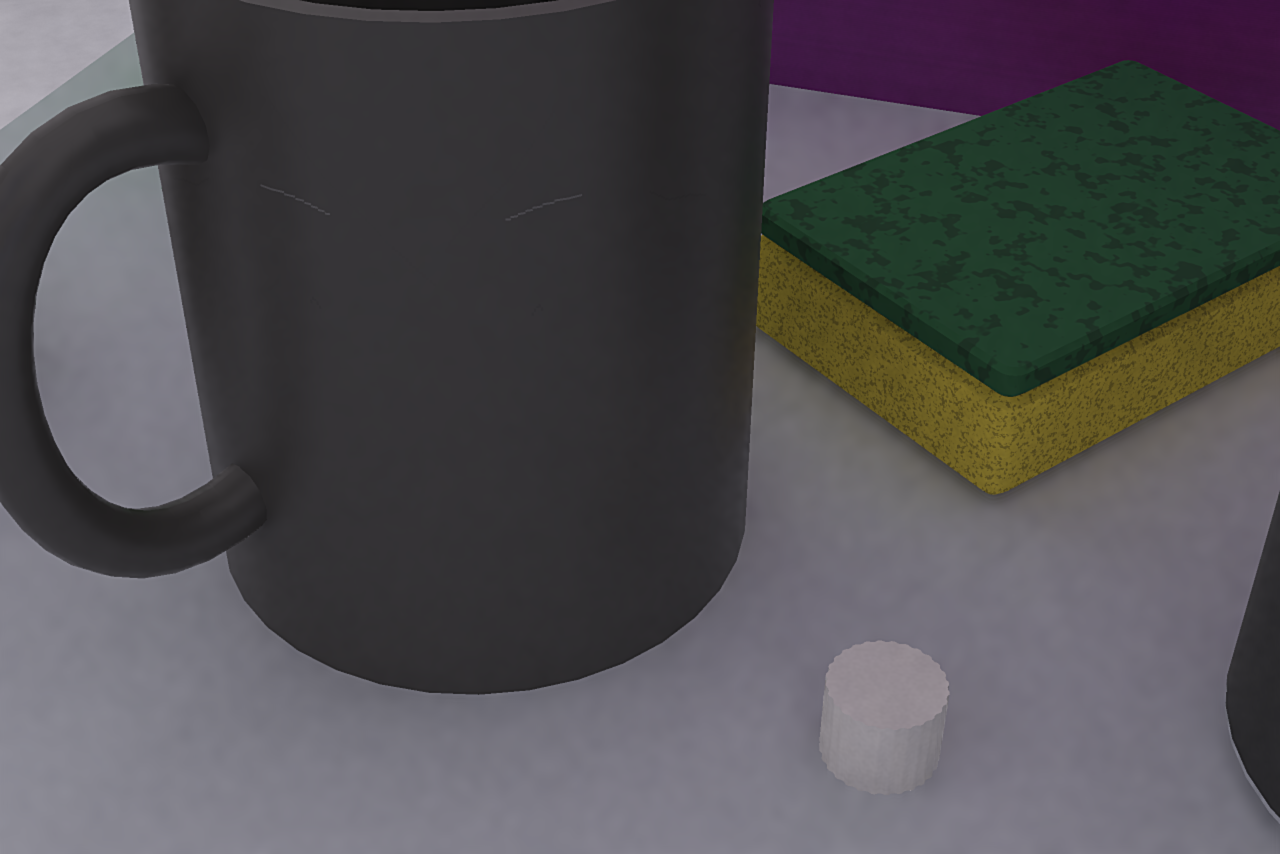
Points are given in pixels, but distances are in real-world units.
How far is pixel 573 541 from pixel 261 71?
81 mm

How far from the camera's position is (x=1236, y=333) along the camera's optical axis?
1.090ft

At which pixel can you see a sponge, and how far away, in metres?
[1036,270], 0.318 metres

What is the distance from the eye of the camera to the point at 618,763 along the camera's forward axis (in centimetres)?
26.5

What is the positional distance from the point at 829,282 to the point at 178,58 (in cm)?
13.7

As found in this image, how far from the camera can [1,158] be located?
402 millimetres

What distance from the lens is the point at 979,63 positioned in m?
0.413

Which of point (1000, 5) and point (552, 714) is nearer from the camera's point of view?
point (552, 714)

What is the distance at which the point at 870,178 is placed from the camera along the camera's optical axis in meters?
0.343

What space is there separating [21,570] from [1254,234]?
8.65 inches

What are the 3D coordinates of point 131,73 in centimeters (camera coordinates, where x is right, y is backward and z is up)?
(-12.0, -43.4, 8.4)

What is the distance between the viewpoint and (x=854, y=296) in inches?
12.63

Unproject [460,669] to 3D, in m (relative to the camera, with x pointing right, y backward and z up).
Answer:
(-0.027, -0.273, -0.036)

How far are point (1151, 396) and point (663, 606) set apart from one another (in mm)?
103

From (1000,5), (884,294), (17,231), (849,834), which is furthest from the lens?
(1000,5)

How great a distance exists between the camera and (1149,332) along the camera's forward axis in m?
0.316

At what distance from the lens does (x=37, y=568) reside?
0.297 meters

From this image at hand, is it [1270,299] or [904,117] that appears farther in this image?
[904,117]
